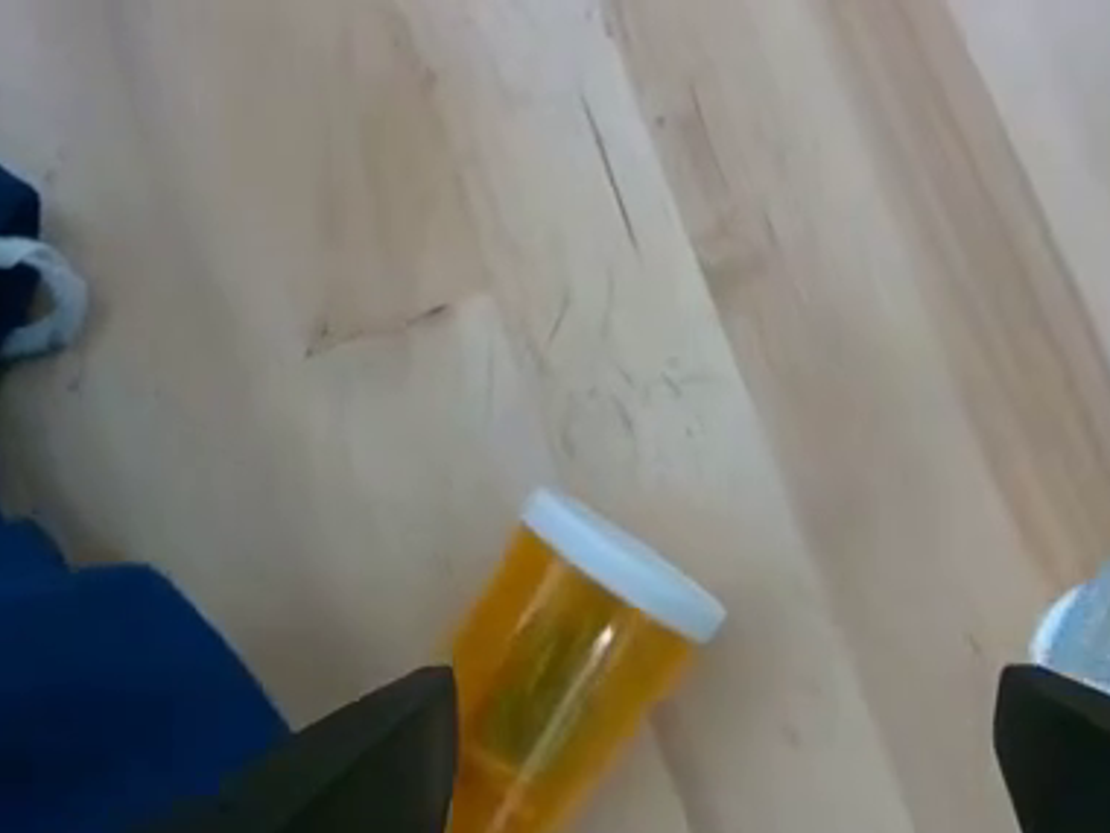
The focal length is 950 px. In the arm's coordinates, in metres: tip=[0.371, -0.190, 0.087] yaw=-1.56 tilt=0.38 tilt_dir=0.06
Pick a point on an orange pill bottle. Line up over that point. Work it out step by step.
Orange pill bottle: pixel (591, 624)
Spot straight below the gripper: (710, 649)
Offset right in the image ≈ -0.022 m
Offset up in the image ≈ 0.004 m
Image right, in the arm's axes = (cos(yaw), sin(yaw)) = (cos(-1.56), sin(-1.56)) = (0.011, -1.000)
Image up, in the arm's axes = (-sin(yaw), cos(yaw)) = (1.000, 0.011)
Move = offset right × image right + offset up × image up = -0.022 × (0.011, -1.000) + 0.004 × (1.000, 0.011) = (0.004, 0.022) m
Target = tip + move = (0.371, -0.190) + (0.004, 0.022) = (0.375, -0.168) m
Length of the move = √(0.004² + 0.022²) = 0.022 m
Lined up before the move (within 0.02 m)? 0.022 ≥ 0.02, so no
